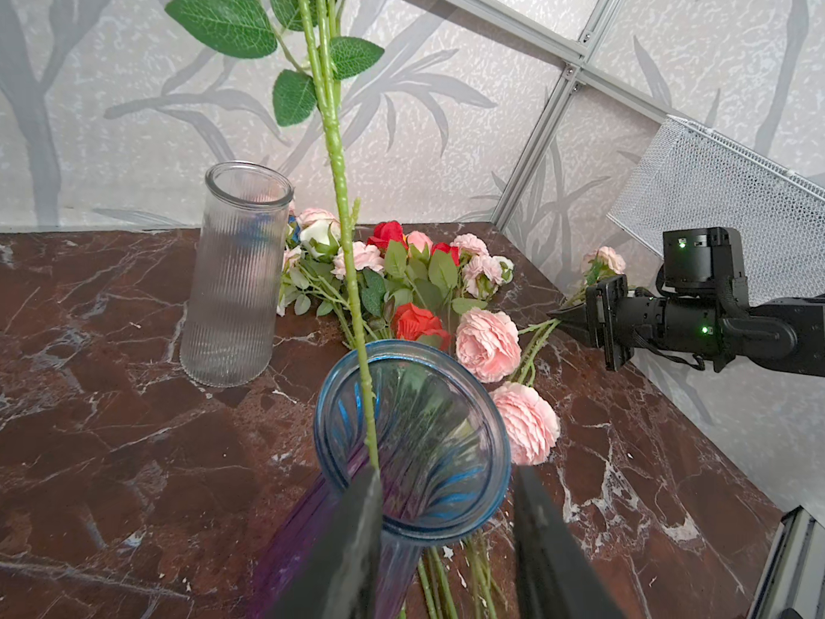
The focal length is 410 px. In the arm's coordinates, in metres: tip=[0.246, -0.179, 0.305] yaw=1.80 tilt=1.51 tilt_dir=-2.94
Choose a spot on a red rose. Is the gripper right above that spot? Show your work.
Red rose: at (414, 323)
Where the gripper would land: below the picture
Error right in the picture ~ 0.056 m
Error up in the picture ~ 0.334 m
Picture right, in the arm's axes = (cos(yaw), sin(yaw)) = (cos(1.80), sin(1.80)) = (-0.227, 0.974)
Picture up, in the arm's axes = (-sin(yaw), cos(yaw)) = (-0.974, -0.227)
Move = error right * picture right + error up * picture up = 0.056 * (-0.227, 0.974) + 0.334 * (-0.974, -0.227) = (-0.338, -0.021) m
Target = tip + move = (0.246, -0.179) + (-0.338, -0.021) = (-0.092, -0.200) m
Distance to move = sqrt((-0.338)**2 + (-0.021)**2) = 0.339 m
Lined up (within 0.02 m)? 0.339 >= 0.02, so no
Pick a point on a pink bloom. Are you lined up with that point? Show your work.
Pink bloom: at (486, 335)
Where the gripper would land: below the picture
Error right in the picture ~ 0.128 m
Error up in the picture ~ 0.295 m
Picture right, in the arm's axes = (cos(yaw), sin(yaw)) = (cos(1.80), sin(1.80)) = (-0.227, 0.974)
Picture up, in the arm's axes = (-sin(yaw), cos(yaw)) = (-0.974, -0.227)
Move = error right * picture right + error up * picture up = 0.128 * (-0.227, 0.974) + 0.295 * (-0.974, -0.227) = (-0.316, 0.058) m
Target = tip + move = (0.246, -0.179) + (-0.316, 0.058) = (-0.070, -0.121) m
Distance to move = sqrt((-0.316)**2 + 0.058**2) = 0.321 m
Lined up (within 0.02 m)? 0.321 >= 0.02, so no
